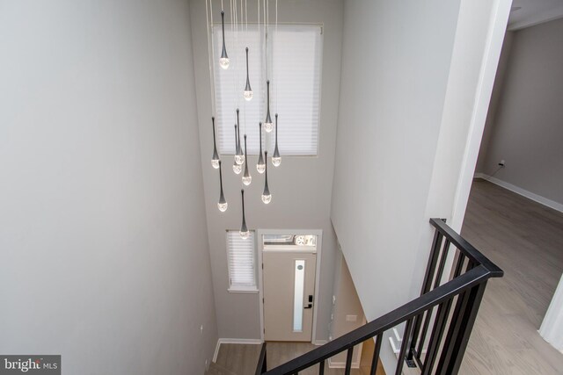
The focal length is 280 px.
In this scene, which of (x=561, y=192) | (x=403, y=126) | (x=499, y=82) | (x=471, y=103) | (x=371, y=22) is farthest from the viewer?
(x=499, y=82)

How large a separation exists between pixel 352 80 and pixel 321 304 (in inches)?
156

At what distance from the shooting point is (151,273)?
2666mm

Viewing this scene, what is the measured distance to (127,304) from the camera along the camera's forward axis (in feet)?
7.40

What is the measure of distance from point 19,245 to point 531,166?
5.48 m

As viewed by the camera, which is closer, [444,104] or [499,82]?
[444,104]

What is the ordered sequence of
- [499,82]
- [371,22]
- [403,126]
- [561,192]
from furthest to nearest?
[499,82]
[561,192]
[371,22]
[403,126]

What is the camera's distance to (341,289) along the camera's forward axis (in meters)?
4.56

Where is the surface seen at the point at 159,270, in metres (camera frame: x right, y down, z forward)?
(-1.22, 0.84, 2.84)

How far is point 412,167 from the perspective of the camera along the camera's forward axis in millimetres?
1772

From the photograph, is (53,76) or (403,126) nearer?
(53,76)

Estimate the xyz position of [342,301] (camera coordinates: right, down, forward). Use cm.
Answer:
(101, 188, 466)

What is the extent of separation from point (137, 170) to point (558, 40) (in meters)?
5.31

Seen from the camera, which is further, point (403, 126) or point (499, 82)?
point (499, 82)

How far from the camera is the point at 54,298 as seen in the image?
1528 millimetres

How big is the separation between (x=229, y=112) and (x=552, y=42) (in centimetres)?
450

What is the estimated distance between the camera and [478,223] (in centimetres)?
321

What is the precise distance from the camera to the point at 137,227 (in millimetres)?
2373

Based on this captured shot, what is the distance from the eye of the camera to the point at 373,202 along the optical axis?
8.17 ft

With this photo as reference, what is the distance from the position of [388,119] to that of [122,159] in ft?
6.74

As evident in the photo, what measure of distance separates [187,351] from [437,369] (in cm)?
335

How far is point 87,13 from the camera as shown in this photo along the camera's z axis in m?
1.76

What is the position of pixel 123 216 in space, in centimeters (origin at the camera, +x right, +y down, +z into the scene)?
(-121, 22, 216)
